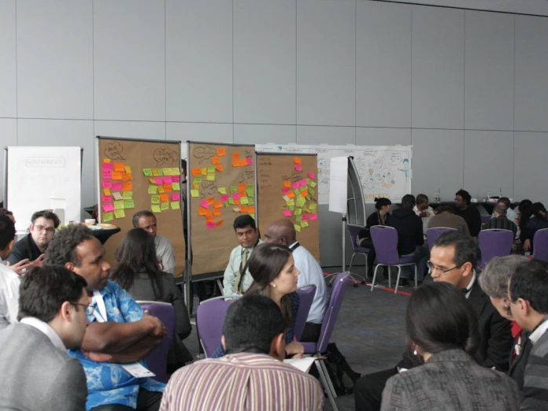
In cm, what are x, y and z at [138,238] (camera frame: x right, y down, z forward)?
(-82, 20, 341)

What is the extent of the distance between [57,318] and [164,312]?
1.13 meters

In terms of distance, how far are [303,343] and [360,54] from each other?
745 cm

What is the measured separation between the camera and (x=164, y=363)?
2828 millimetres

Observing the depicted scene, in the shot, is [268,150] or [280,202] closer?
[280,202]

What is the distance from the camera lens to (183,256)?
6107 mm

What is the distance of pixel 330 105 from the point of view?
9.83 m

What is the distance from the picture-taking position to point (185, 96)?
8.88 meters

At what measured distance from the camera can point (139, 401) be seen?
7.92 ft

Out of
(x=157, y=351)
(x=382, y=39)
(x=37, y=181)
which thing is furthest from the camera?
(x=382, y=39)

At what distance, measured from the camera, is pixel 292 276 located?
2.89 m

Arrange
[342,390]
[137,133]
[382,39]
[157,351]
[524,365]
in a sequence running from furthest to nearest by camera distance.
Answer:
1. [382,39]
2. [137,133]
3. [342,390]
4. [157,351]
5. [524,365]

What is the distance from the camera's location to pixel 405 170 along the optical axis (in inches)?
405

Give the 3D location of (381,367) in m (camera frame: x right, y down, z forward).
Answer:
(0.87, 1.31, 4.58)

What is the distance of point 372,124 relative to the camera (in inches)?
398

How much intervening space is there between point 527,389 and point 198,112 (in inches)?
299

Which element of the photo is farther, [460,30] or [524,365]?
[460,30]

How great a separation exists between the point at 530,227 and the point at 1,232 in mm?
7396

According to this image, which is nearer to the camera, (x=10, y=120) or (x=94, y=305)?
(x=94, y=305)

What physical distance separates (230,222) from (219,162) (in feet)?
2.29

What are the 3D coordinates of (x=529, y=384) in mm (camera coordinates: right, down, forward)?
(889, 623, 1975)

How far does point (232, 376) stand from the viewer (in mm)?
1487

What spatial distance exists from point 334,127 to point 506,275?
749cm
